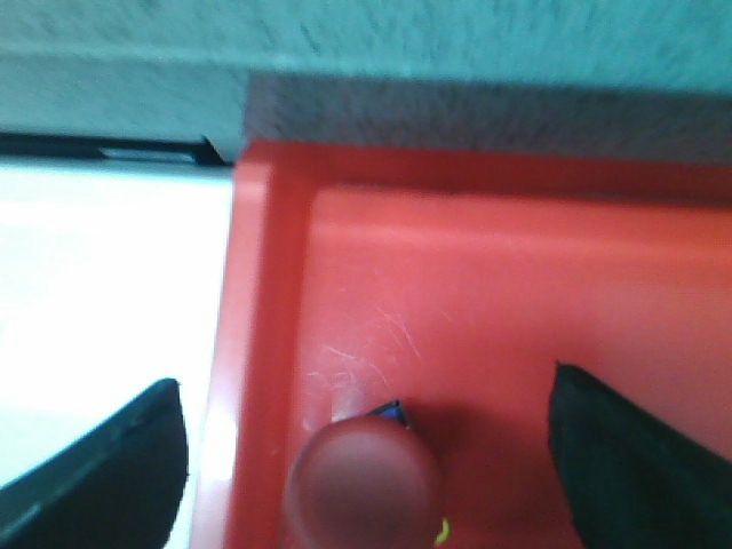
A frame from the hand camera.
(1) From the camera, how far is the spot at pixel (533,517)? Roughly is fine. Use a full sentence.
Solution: Judging by eye, the spot at pixel (533,517) is 20 centimetres from the camera.
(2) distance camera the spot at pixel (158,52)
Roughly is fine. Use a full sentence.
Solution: The estimated depth of the spot at pixel (158,52) from the camera is 14 centimetres.
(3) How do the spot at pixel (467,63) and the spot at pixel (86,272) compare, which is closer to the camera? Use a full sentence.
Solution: In this photo, of the spot at pixel (467,63) and the spot at pixel (86,272), the one closer to the camera is the spot at pixel (467,63).
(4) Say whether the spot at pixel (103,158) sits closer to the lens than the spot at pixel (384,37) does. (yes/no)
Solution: No.
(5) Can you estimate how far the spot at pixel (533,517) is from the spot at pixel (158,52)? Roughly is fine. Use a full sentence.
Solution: The distance separating the spot at pixel (158,52) and the spot at pixel (533,517) is roughly 19 centimetres.
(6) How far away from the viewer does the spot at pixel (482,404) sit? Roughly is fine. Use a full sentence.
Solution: The camera is separated from the spot at pixel (482,404) by 21 centimetres.
